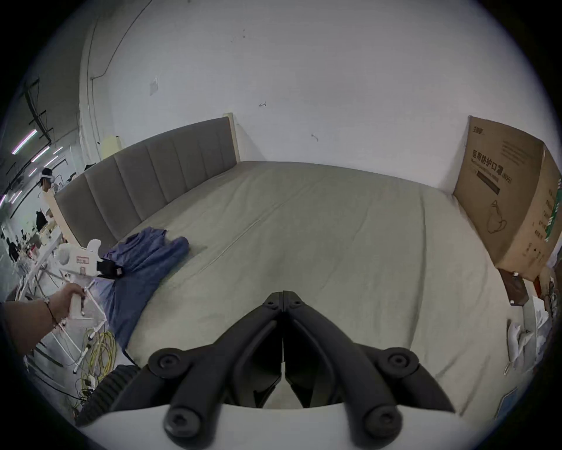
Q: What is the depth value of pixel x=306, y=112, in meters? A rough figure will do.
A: It's about 0.81 m away.
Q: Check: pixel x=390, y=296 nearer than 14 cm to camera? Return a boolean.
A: False
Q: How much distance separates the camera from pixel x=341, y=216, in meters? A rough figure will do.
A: Roughly 0.51 m from the viewpoint.
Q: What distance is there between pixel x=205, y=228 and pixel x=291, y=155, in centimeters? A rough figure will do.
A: Somewhere around 75 cm.
